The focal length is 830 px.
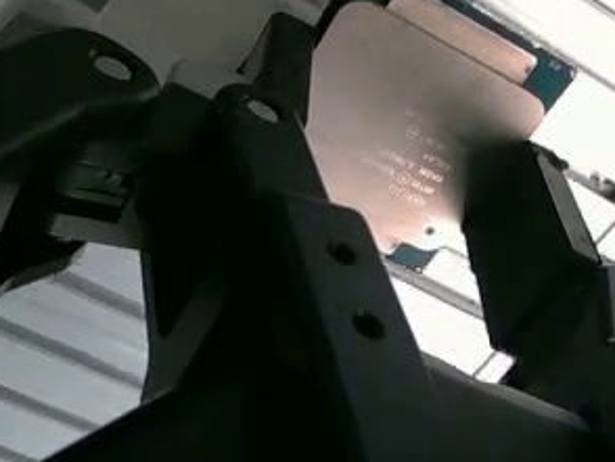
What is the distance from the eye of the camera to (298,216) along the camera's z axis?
0.287 ft

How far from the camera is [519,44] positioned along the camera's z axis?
137 millimetres

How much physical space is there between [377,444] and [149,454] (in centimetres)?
1.8

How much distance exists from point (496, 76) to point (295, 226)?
0.068 metres

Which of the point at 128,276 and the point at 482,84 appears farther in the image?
the point at 128,276

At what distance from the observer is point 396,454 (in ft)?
0.217

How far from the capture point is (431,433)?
0.070m

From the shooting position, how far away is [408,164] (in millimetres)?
148

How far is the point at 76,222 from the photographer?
103mm

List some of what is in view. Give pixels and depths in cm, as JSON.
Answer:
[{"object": "cpu", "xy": [421, 126], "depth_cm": 14.4}]

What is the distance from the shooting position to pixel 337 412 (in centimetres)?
6.8

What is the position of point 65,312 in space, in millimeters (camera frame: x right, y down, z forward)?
(-107, 36, 379)

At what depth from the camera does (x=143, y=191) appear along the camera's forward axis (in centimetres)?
10.9

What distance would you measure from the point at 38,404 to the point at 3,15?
21.3cm

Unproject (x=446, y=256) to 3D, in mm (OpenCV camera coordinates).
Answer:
(60, 11, 357)

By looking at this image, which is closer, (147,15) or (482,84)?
(482,84)

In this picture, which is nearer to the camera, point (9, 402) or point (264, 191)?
point (264, 191)

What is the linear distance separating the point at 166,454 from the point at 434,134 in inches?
3.54
